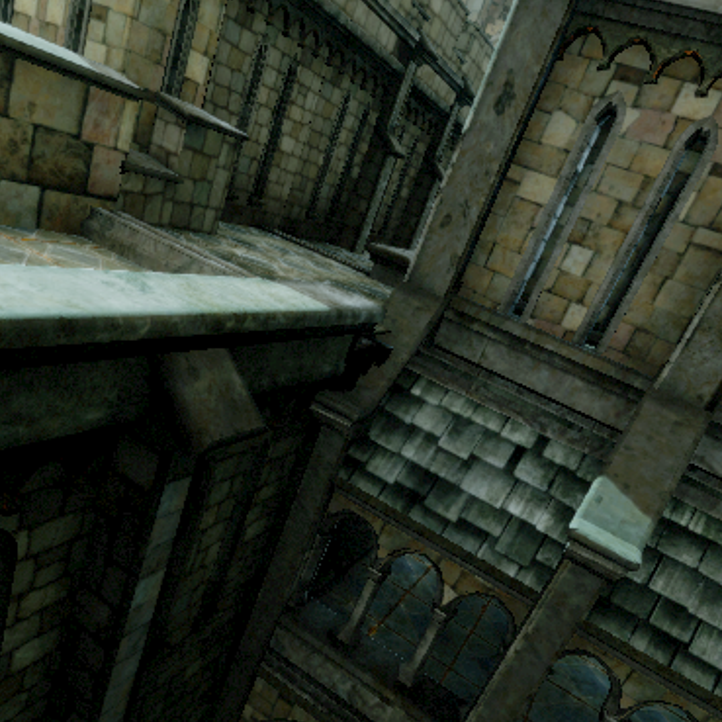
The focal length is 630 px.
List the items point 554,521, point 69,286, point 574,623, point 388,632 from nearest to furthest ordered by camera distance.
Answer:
point 69,286
point 574,623
point 554,521
point 388,632

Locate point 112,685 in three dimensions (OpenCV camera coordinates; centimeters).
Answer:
(-220, 287, 501)

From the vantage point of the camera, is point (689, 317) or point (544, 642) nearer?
point (544, 642)

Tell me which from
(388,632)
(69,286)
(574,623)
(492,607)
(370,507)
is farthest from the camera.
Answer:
(492,607)

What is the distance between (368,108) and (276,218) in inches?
141

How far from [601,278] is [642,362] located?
1076mm

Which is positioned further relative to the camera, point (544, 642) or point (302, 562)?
point (302, 562)

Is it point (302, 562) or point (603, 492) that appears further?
point (302, 562)

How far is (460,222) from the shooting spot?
26.4 ft

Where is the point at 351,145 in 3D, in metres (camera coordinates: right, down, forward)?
(-0.29, -4.74, 15.21)

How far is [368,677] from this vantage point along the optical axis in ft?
25.4

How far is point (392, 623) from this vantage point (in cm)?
1053

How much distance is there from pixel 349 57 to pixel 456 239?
7.37 m

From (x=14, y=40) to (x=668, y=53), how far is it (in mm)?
6538

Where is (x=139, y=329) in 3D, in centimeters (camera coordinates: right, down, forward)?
(-134, -17, 376)

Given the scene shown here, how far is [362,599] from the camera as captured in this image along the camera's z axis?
806 centimetres

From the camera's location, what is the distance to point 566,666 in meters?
11.3

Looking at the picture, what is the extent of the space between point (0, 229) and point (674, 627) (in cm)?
826

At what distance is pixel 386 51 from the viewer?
1450 centimetres

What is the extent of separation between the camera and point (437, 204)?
26.7 feet

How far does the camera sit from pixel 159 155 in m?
9.10

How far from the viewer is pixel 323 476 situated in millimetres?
7671

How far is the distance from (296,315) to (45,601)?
10.1ft
